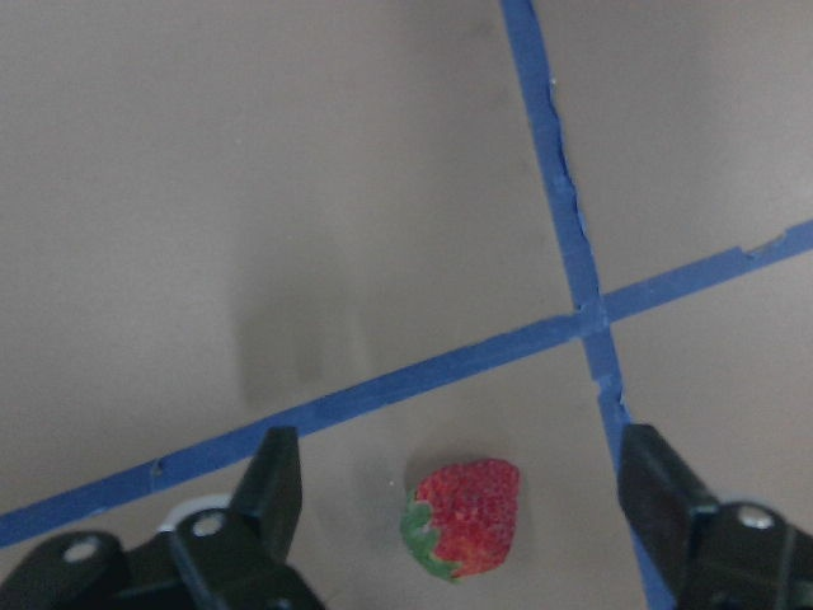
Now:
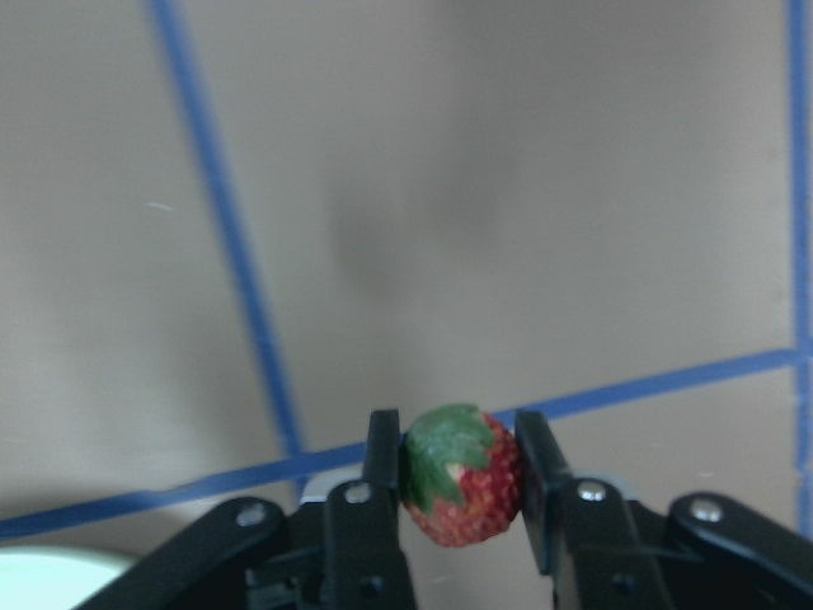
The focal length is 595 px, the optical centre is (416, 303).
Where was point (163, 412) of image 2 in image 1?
out of view
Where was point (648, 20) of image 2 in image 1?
out of view
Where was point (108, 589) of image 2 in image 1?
on the gripper
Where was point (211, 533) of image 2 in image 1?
on the gripper
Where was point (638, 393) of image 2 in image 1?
[405, 392]
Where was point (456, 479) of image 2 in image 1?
moved
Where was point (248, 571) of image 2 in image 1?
on the gripper
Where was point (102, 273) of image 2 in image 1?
out of view
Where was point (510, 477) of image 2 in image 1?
moved
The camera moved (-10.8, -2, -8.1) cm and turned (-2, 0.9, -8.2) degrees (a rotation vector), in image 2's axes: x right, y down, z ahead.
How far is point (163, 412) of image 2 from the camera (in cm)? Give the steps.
In image 1: out of view, so can't triangulate
Depth by eye ≈ 23.4 cm
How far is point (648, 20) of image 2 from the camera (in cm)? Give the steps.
In image 1: out of view, so can't triangulate
Depth by eye ≈ 22.2 cm
